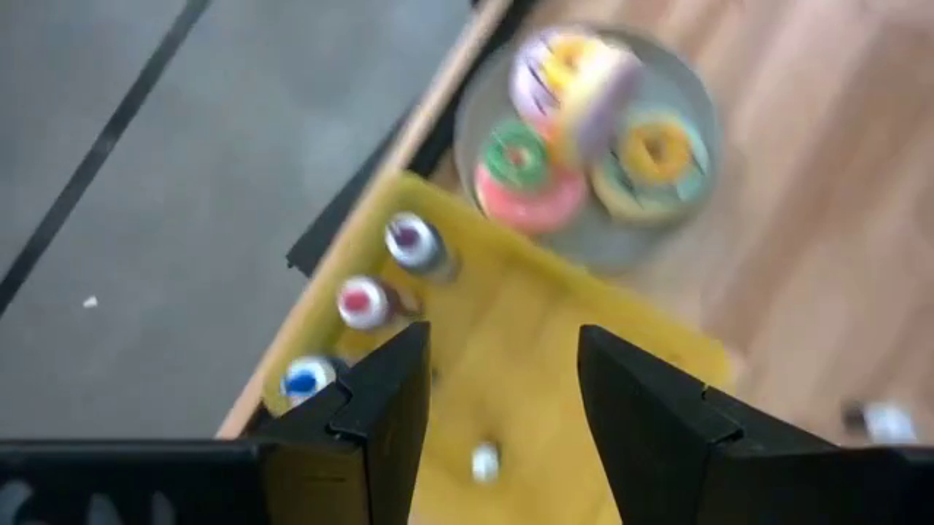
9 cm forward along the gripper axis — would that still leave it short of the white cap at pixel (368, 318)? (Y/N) Y
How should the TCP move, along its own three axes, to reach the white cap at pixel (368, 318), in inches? 2.8 in left; 2.8 in down; 6.2 in forward
